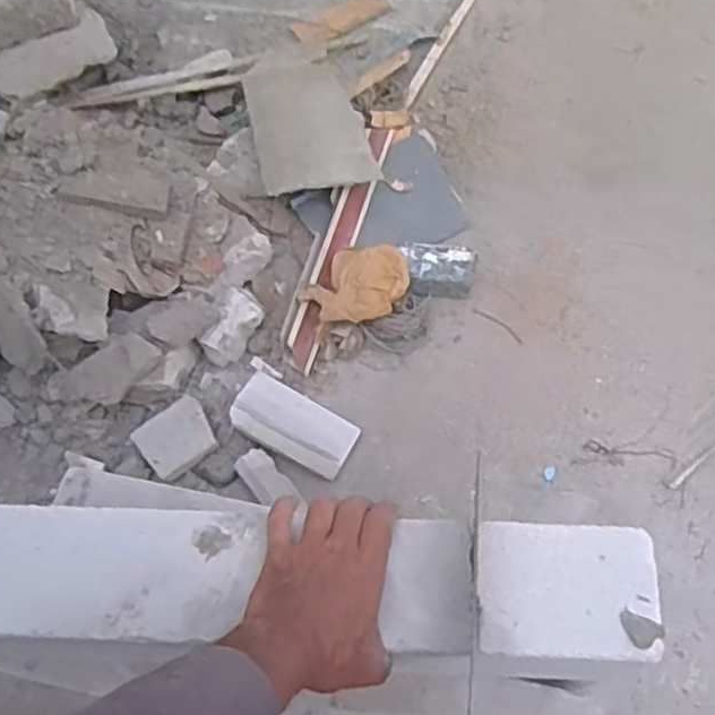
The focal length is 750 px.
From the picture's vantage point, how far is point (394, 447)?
1226 millimetres

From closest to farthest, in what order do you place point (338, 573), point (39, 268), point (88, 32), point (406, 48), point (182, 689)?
point (182, 689)
point (338, 573)
point (39, 268)
point (88, 32)
point (406, 48)

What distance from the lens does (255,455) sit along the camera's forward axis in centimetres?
121.8

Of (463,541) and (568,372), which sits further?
(568,372)

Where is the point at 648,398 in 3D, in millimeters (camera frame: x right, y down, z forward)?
(482, 69, 1211)

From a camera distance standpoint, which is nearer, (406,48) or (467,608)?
(467,608)

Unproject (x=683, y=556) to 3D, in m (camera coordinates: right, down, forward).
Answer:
(0.505, 0.307, 1.120)

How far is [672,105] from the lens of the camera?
145.7 cm

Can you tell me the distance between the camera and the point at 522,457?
1.212 metres

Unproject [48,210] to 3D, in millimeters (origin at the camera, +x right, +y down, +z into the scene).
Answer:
(-473, -223, 1205)

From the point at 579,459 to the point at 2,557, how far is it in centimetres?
87.6

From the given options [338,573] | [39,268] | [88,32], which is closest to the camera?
[338,573]

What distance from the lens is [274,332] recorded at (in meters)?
1.303

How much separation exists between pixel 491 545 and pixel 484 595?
38 mm

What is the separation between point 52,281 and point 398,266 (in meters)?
0.540

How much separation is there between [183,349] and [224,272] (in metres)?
0.146

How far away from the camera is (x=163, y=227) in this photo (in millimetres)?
1246

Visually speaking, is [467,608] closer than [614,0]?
Yes

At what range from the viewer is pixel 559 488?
3.906 ft

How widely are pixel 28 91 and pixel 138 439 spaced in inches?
24.24

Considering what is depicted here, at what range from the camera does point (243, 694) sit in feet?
1.333

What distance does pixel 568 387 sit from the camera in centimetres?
124.6

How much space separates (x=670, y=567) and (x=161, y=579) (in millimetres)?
847
